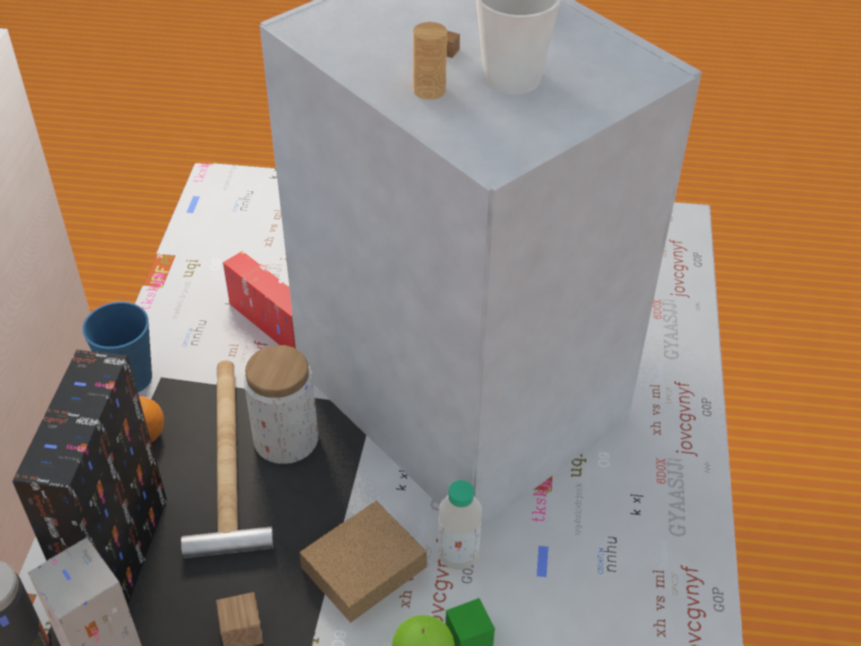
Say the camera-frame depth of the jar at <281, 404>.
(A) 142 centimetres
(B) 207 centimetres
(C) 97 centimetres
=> A
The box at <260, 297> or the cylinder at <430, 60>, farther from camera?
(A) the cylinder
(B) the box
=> B
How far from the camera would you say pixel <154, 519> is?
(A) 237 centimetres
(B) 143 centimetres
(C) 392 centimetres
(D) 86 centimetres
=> B
